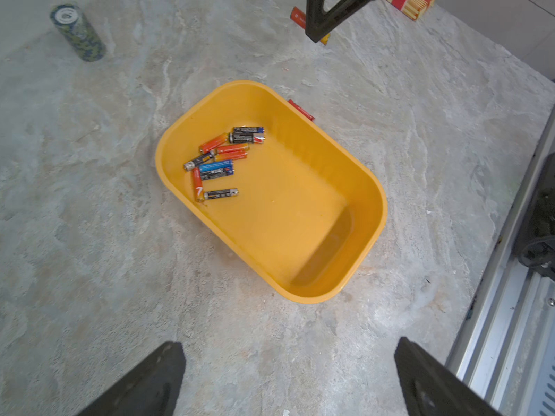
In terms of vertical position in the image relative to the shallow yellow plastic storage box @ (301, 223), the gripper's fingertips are further down.
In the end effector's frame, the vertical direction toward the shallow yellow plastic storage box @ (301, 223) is down.
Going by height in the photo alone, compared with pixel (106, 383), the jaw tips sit higher.
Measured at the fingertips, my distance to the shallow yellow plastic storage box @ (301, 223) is 21.3 centimetres.
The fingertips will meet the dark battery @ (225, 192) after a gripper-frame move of 8.6 centimetres left, 2.3 centimetres down and 21.5 centimetres forward.
